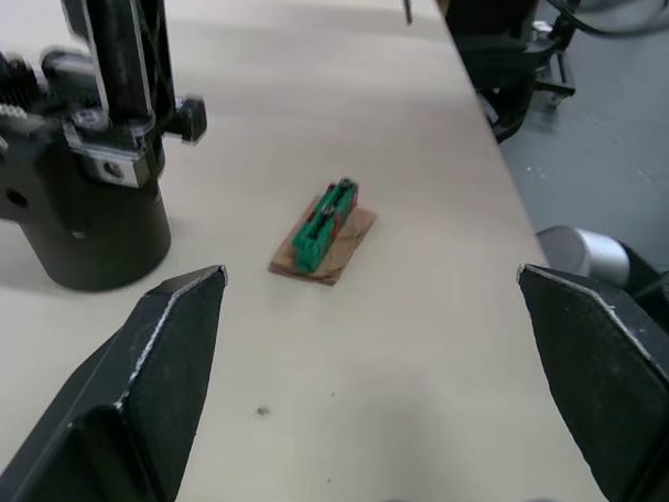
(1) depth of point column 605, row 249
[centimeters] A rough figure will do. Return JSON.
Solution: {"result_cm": 32}
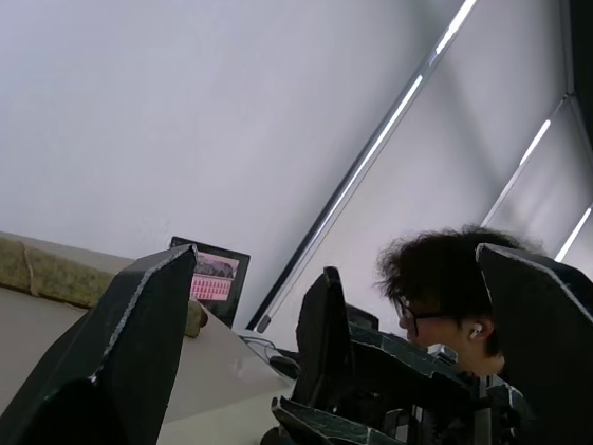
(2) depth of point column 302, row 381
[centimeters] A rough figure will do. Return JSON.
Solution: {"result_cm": 16}
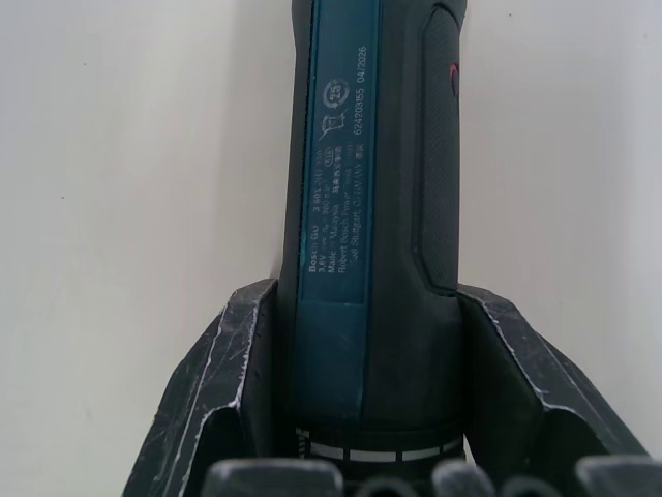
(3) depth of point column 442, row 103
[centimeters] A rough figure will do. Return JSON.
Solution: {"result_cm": 8}
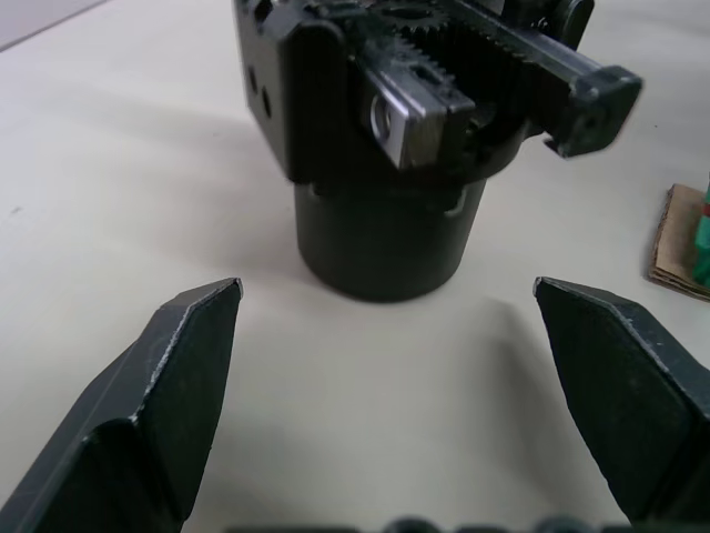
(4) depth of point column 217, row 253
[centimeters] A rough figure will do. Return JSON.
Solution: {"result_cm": 12}
